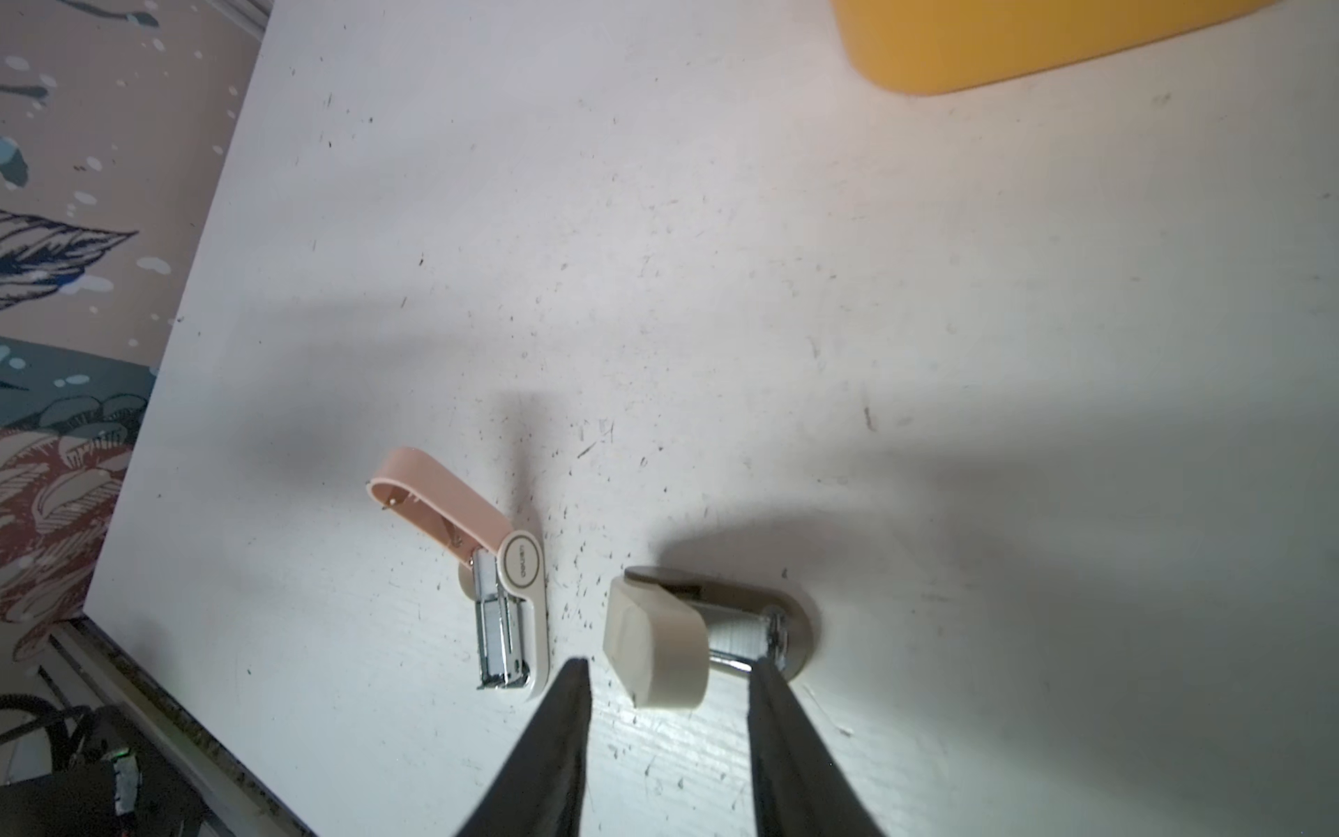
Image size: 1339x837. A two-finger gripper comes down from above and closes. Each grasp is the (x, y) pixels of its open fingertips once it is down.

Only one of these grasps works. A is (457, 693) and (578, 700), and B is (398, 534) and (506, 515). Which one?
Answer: B

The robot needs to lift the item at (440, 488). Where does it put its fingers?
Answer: [[439, 442], [450, 665]]

